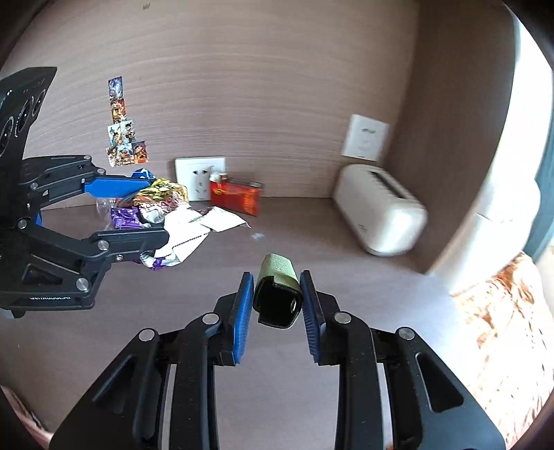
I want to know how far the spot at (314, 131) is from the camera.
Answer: 34cm
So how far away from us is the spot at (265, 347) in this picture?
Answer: 20cm
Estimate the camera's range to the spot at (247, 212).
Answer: 36cm
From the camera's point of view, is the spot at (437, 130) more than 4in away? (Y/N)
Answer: Y
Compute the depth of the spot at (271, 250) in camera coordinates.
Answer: 31cm
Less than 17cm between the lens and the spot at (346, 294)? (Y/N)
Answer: N
